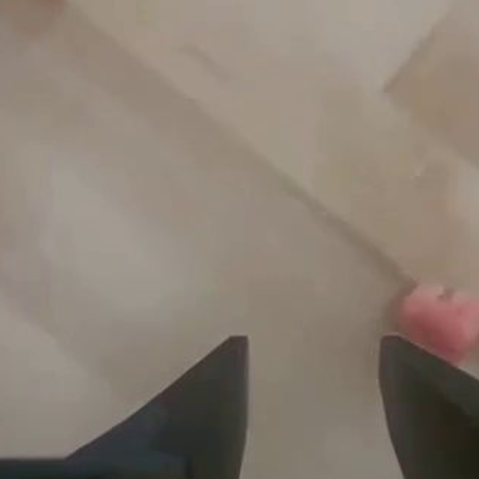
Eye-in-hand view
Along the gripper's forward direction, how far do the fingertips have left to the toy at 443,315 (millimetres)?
39 millimeters

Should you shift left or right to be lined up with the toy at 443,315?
right

